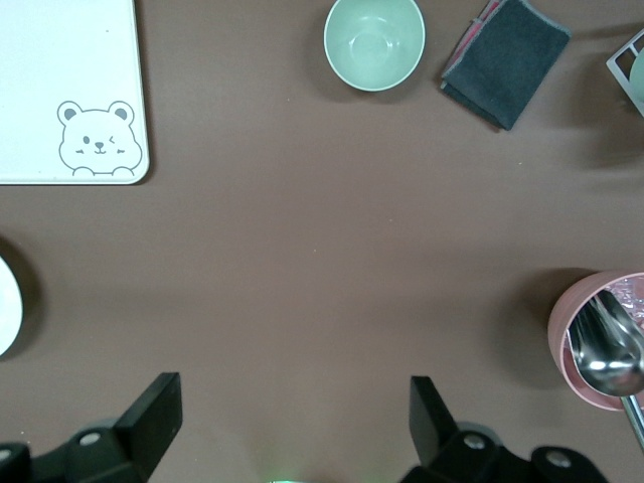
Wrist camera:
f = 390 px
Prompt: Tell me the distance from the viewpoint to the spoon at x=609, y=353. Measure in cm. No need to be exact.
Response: Around 53 centimetres

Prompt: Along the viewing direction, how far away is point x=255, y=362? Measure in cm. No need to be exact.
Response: Around 61 centimetres

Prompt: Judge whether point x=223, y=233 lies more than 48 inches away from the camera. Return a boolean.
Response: False

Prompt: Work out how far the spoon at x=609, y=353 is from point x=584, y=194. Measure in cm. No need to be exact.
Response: Around 22 centimetres

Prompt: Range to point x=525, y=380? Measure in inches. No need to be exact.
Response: Around 24 inches

